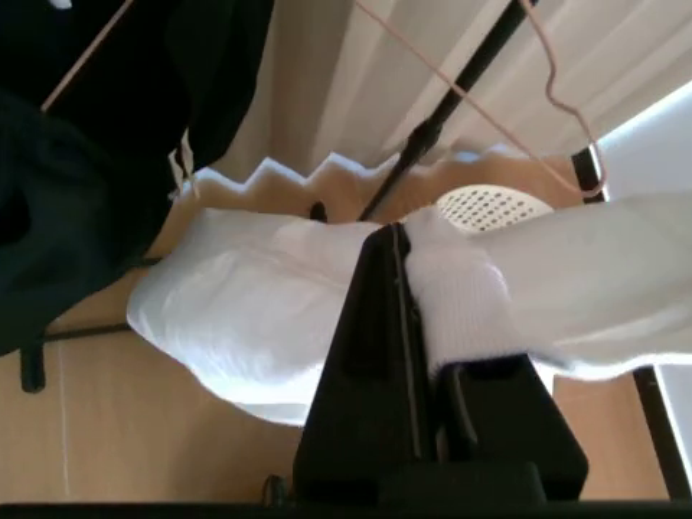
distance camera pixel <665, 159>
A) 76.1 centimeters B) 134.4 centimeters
B) 134.4 centimeters

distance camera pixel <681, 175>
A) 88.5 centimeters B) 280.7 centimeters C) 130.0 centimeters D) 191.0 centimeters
C) 130.0 centimeters

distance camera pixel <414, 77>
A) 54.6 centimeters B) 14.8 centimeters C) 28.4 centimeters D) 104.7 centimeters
D) 104.7 centimeters

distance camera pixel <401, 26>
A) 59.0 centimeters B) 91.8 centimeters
B) 91.8 centimeters

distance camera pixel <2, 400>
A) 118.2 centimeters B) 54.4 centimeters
A) 118.2 centimeters

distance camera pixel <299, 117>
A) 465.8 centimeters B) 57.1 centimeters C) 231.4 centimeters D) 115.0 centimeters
D) 115.0 centimeters

